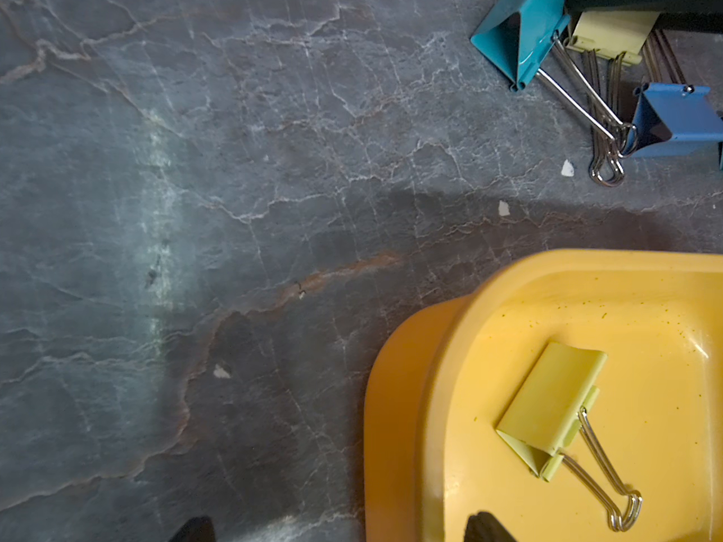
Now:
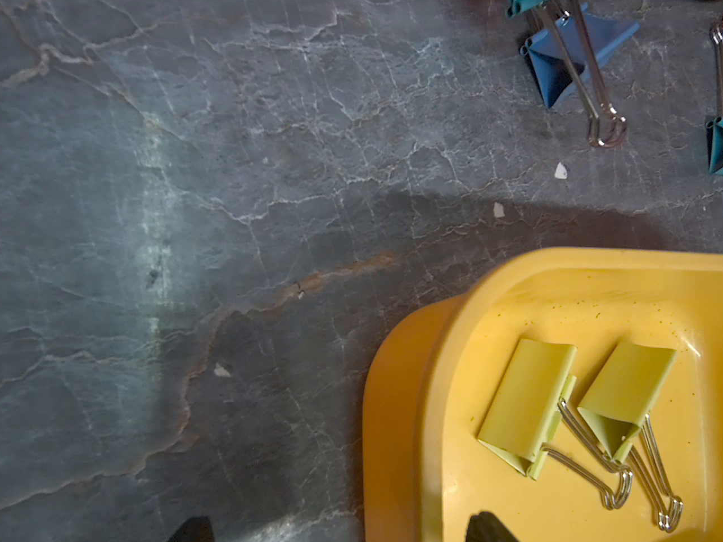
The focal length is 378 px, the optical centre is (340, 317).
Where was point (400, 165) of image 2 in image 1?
[403, 163]
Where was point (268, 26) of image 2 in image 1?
[269, 20]
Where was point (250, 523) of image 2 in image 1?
[250, 525]
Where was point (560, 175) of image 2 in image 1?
[567, 172]
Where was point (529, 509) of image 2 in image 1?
[532, 512]
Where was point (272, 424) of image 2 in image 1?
[273, 426]
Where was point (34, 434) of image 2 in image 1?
[32, 436]
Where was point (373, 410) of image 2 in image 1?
[374, 413]
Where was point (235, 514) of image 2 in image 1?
[235, 516]
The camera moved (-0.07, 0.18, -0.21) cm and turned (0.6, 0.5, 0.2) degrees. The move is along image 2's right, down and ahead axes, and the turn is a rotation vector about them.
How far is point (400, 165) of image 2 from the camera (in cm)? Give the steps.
Match in image 1: (403, 163)
Lens distortion: small, but non-square pixels can throw off triangulation
Depth ≈ 16.6 cm
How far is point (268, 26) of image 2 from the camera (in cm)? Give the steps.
Match in image 1: (269, 20)
Lens distortion: small, but non-square pixels can throw off triangulation
Depth ≈ 14.8 cm
